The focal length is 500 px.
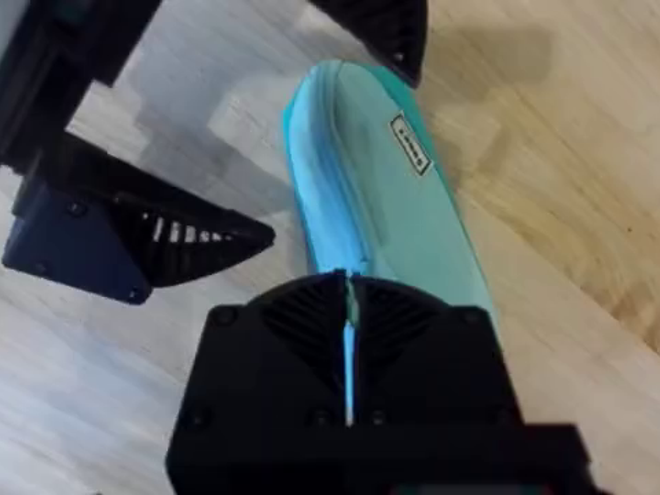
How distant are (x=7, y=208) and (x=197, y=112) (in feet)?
0.440

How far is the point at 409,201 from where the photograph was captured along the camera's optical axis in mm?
224

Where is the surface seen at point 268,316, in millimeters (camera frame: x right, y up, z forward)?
(-20, -23, 170)

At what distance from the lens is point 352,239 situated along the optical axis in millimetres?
212

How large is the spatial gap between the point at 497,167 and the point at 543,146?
0.032 m

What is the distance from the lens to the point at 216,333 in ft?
0.529

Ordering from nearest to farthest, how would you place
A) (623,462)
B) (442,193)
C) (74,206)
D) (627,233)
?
(74,206), (442,193), (627,233), (623,462)

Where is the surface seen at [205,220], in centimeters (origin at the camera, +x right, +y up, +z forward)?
(-5.1, 1.1, 20.9)

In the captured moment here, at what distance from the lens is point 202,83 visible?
11.69 inches

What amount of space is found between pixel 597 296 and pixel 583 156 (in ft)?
0.331

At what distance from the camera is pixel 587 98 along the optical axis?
0.999 feet

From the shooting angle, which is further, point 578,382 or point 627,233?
point 578,382

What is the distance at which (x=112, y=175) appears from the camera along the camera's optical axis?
7.42 inches

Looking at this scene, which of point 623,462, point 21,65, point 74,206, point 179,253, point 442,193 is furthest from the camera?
point 623,462

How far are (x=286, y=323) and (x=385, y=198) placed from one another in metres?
0.077

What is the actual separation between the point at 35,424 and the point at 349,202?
306 millimetres

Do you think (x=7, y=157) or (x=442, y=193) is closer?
(x=7, y=157)

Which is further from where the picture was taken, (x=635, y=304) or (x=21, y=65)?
(x=635, y=304)

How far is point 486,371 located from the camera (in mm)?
141

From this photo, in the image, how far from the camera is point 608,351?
14.22 inches

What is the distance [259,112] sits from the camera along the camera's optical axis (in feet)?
0.994

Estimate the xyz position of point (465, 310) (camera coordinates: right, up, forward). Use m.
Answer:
(0.044, -0.020, 0.164)

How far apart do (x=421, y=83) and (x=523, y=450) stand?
0.797ft
